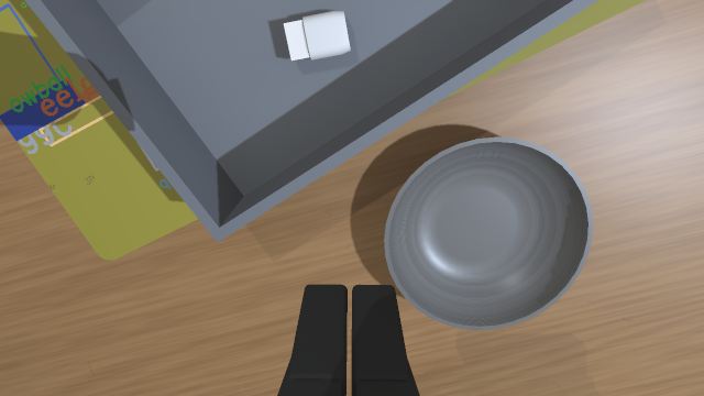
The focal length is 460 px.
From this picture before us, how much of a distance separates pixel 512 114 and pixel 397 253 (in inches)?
4.89

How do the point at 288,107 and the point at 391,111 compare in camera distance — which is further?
the point at 288,107

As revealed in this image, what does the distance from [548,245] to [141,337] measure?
1.062 ft

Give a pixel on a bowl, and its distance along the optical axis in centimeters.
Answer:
(488, 233), 33.6 centimeters

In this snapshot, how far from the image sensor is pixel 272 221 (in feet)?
1.11

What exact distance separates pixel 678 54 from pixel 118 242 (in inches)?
16.30

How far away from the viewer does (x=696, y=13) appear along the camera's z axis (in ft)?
0.97

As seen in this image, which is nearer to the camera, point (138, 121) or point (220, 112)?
point (138, 121)

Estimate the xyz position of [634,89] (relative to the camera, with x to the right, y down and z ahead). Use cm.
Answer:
(19.1, -7.3, 30.9)

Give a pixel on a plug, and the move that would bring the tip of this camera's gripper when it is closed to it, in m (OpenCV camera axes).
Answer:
[318,36], offset (-0.020, -0.124, 0.182)

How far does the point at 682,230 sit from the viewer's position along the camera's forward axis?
339 mm

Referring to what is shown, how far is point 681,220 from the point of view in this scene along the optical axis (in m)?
0.34

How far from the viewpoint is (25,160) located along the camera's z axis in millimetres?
326

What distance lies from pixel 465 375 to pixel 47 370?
346 millimetres

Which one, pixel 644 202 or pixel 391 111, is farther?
pixel 644 202

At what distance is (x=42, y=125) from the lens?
31.8cm

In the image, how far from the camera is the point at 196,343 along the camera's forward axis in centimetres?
37.0

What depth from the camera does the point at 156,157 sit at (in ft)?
0.84

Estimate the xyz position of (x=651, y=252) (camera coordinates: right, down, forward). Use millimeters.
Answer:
(226, 41, 344)
